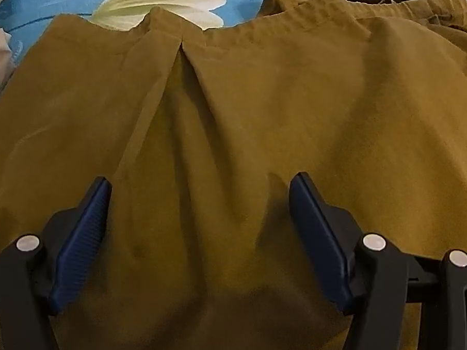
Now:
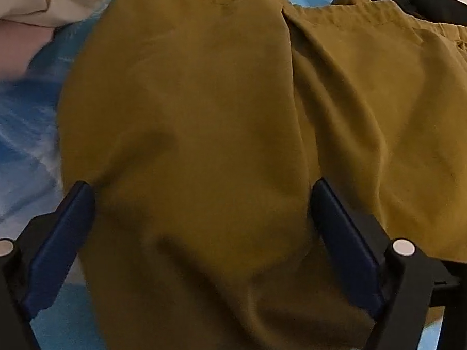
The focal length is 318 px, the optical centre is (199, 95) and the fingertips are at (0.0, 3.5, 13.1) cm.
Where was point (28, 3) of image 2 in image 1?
out of view
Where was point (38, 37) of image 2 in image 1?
out of view
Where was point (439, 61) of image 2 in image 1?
[385, 59]
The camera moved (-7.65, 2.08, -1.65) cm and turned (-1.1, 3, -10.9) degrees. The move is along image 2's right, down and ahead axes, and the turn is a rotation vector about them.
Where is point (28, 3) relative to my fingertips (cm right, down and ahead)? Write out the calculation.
Match in image 1: out of view, so can't triangulate
Depth ~ 15.0 cm
Right of the camera ~ -9.4 cm
Down from the camera ~ -5.1 cm
Offset = (right, down, depth) - fingertips = (-9.4, -5.1, 15.0) - (0.0, 3.5, 13.1) = (-9.4, -8.6, 1.9) cm
Would the fingertips close on that exact spot? no
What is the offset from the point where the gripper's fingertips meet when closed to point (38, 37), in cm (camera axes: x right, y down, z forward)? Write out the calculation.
Match in image 1: out of view, so can't triangulate
Depth ~ 17.6 cm
Right of the camera ~ -9.9 cm
Down from the camera ~ -3.6 cm
Offset = (right, down, depth) - fingertips = (-9.9, -3.6, 17.6) - (0.0, 3.5, 13.1) = (-9.9, -7.1, 4.5) cm
Would the fingertips close on that exact spot? no
